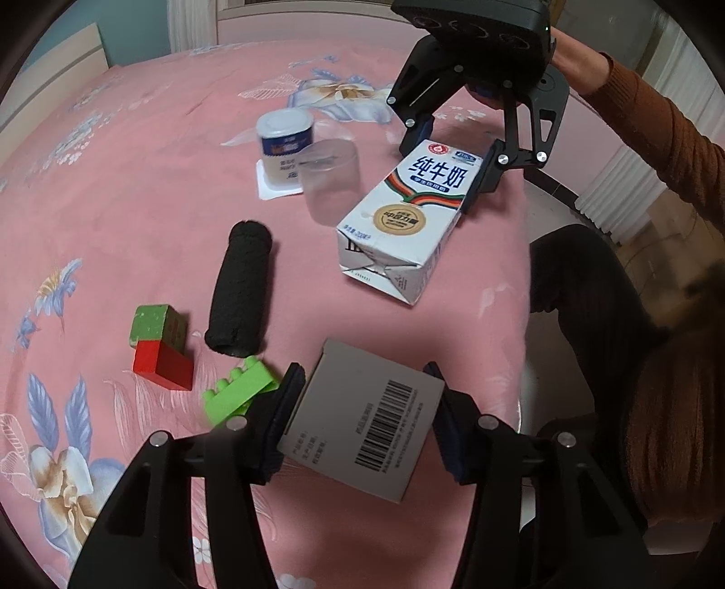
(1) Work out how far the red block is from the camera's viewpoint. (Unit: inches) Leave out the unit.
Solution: 4.8
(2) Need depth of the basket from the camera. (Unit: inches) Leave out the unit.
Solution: Basket not found.
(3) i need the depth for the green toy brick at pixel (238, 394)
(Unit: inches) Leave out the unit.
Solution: 5.0
